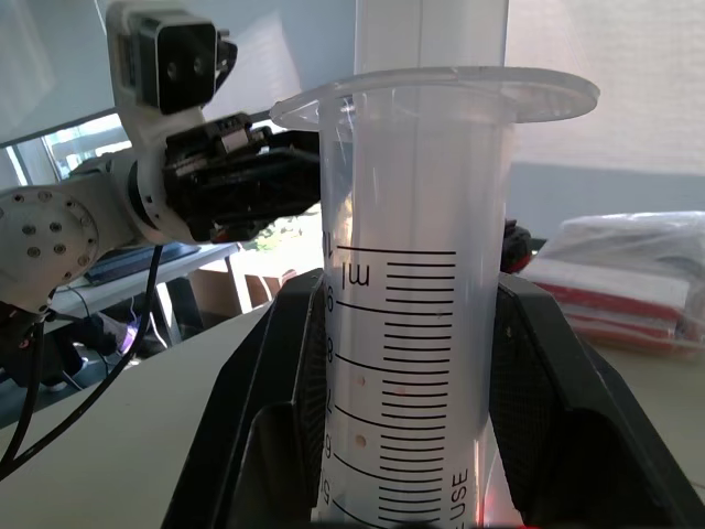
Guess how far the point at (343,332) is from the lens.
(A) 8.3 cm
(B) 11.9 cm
(A)
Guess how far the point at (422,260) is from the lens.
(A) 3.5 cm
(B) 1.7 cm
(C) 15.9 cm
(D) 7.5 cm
(D)
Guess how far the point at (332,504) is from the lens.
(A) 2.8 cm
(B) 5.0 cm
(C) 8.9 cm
(C)
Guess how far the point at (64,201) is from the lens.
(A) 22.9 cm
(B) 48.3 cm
(A)
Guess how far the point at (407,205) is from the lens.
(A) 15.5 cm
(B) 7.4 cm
(B)
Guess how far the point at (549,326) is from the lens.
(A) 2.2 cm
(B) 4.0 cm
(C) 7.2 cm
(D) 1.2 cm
(C)
